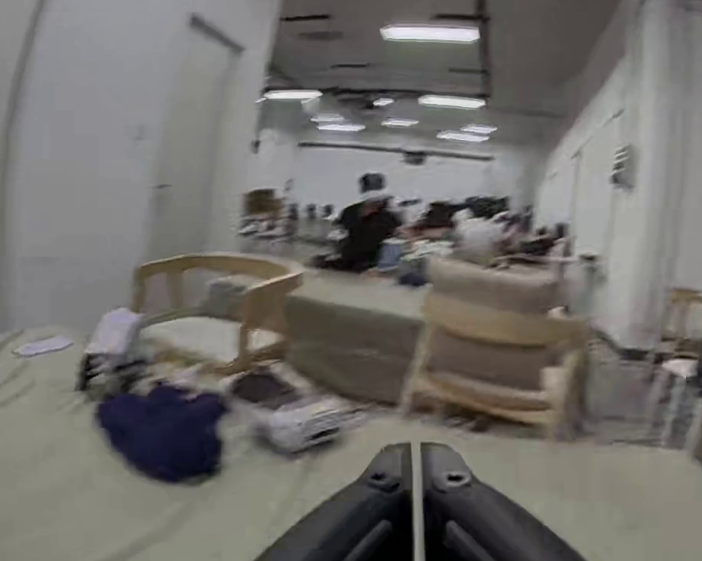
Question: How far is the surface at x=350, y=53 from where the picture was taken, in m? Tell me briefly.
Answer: 8.89 m from the camera.

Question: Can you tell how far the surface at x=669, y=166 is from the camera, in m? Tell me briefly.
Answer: Somewhere near 2.76 m.

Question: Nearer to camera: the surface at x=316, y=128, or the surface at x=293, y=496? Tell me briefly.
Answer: It's the surface at x=293, y=496.

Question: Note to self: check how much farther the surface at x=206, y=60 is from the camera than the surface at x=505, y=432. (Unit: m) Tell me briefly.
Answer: Something like 1.17 m.

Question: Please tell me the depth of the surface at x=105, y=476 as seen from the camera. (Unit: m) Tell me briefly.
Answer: Depth: 0.61 m.

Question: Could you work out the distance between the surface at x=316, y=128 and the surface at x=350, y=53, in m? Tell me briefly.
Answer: roughly 2.17 m

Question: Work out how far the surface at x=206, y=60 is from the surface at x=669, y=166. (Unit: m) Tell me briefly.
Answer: Looks like 3.82 m.

